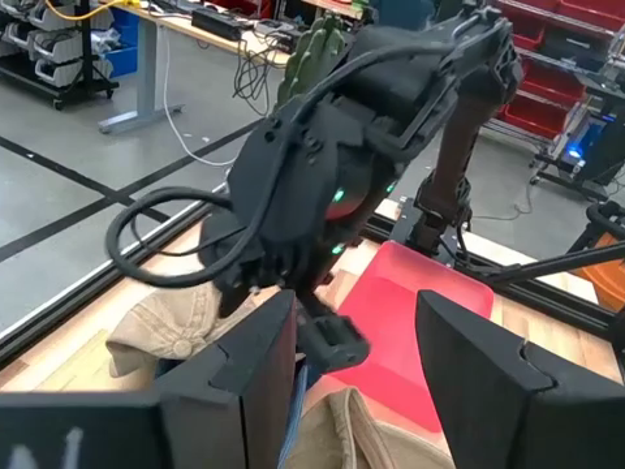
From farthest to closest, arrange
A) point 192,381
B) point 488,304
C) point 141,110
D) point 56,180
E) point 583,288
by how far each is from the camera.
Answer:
point 141,110 > point 56,180 > point 583,288 > point 488,304 > point 192,381

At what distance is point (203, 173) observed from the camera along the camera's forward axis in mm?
2590

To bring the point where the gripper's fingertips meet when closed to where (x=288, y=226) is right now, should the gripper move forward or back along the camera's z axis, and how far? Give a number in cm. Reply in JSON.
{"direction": "forward", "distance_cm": 13.8}

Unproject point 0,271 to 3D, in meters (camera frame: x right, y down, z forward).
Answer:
(-1.201, 0.143, 1.628)

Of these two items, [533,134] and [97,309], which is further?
[533,134]

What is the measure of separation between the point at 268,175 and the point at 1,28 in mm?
3367

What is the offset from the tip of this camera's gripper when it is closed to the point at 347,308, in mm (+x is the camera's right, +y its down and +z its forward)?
(33, 76, 439)

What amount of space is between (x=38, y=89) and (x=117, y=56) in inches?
25.78

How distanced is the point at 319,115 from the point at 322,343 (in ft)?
0.505

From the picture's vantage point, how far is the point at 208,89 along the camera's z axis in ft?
12.217

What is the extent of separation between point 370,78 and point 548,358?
237 mm

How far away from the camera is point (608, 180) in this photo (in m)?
3.558

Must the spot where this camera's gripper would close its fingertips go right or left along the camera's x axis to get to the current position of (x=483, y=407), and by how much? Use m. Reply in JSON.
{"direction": "right", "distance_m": 0.017}

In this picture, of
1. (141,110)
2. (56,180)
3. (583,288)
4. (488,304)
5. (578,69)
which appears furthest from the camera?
(578,69)

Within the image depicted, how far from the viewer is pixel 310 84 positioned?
49.6 cm

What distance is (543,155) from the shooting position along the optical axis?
3.967m

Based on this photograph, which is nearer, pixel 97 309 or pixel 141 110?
pixel 97 309

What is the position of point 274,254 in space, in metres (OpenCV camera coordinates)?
(-0.024, 0.013, 0.270)

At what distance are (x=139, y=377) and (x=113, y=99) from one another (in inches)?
124.92

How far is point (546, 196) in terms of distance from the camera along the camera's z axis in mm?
3551

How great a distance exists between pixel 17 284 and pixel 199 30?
142.7cm

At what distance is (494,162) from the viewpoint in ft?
12.844

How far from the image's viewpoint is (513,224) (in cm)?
295.0

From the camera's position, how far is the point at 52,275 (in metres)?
1.674

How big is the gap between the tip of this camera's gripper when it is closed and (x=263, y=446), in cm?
4.6

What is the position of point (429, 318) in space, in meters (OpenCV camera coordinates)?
(0.026, 0.019, 0.095)

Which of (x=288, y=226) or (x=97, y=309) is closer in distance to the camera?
(x=288, y=226)
